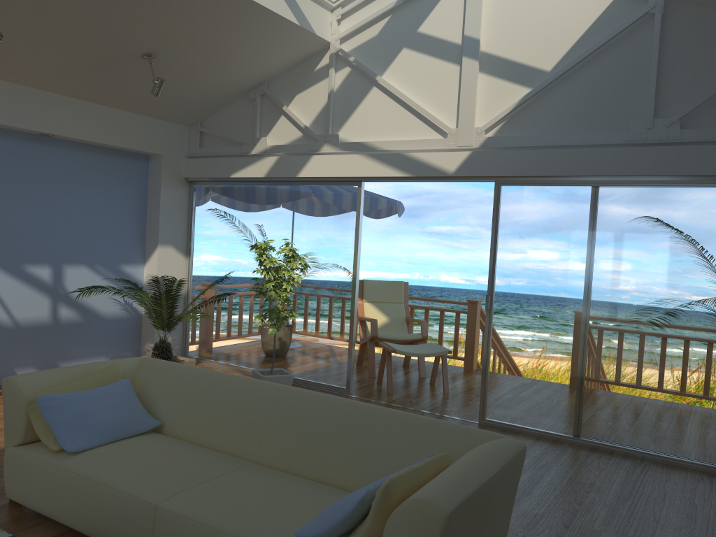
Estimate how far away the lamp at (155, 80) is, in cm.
522.2
